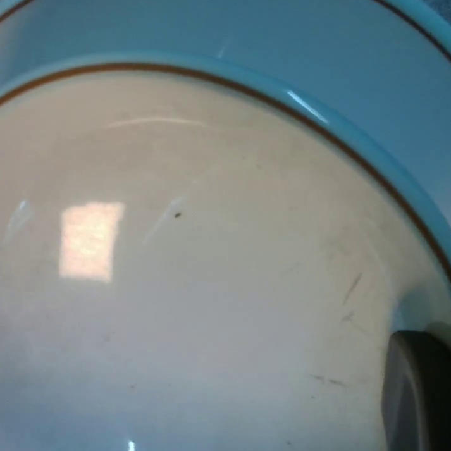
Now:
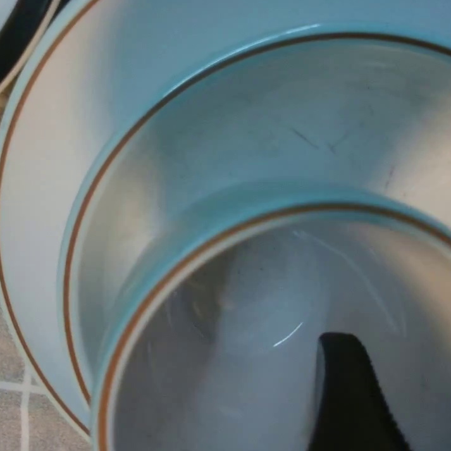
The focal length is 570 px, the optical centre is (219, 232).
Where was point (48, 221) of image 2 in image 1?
out of view
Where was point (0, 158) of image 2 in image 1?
out of view
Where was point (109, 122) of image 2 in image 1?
hidden
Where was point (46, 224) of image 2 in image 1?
out of view
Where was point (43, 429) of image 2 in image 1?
out of view
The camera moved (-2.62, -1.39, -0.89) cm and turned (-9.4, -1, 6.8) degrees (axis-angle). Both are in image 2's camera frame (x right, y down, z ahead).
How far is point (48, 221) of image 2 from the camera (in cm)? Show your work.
In image 1: out of view, so can't triangulate
Depth by eye ≈ 16.3 cm
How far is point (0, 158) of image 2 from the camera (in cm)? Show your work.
In image 1: out of view, so can't triangulate
Depth by eye ≈ 15.7 cm
